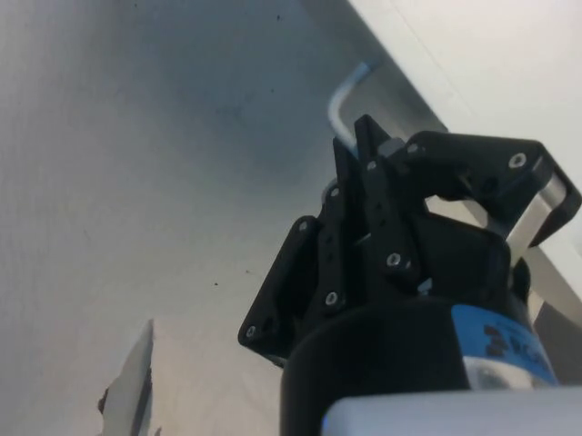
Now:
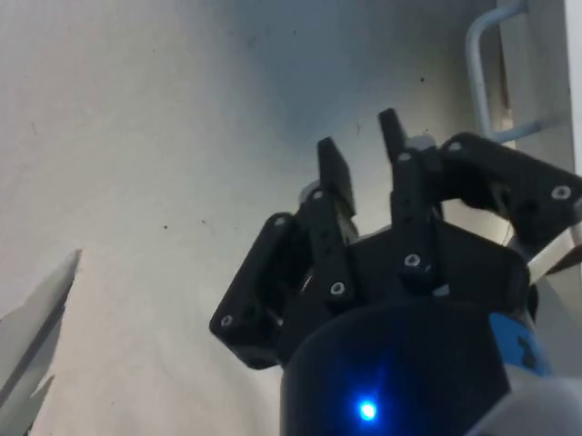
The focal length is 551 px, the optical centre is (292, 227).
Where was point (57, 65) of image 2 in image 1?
[86, 183]
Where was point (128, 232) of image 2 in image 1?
[185, 297]
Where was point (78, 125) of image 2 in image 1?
[117, 223]
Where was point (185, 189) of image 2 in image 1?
[221, 248]
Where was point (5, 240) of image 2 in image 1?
[90, 327]
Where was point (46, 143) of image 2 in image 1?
[97, 243]
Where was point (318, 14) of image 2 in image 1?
[285, 67]
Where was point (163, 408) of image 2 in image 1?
out of view
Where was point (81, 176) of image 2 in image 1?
[132, 262]
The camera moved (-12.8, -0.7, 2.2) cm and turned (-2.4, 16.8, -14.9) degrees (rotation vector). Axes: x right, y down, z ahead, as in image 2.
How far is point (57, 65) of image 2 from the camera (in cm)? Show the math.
In image 1: (86, 183)
Lens distortion: small
Without the rotation = (86, 183) rotated by (2.4, -16.8, 14.9) degrees = (-101, 66)
Shift in x = -101 − 57 = -158 px
Pixels from centre = -101 − 292 = -393 px
Depth = (focal length × move right − pixels from centre × move ahead) ÷ shift = (551 × (-12.8) − (-393) × 2.2) ÷ (-158) = (-7052.8 − (-864.6)) ÷ (-158) = -6188.2 ÷ (-158) = 39.2 cm
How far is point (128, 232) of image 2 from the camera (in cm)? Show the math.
In image 1: (185, 297)
Lens distortion: small
Without the rotation = (185, 297) rotated by (2.4, -16.8, 14.9) degrees = (-9, 225)
Shift in x = -9 − 128 = -137 px
Pixels from centre = -9 − 292 = -301 px
Depth = (focal length × move right − pixels from centre × move ahead) ÷ shift = (551 × (-12.8) − (-301) × 2.2) ÷ (-137) = (-7052.8 − (-662.2)) ÷ (-137) = -6390.6 ÷ (-137) = 46.6 cm
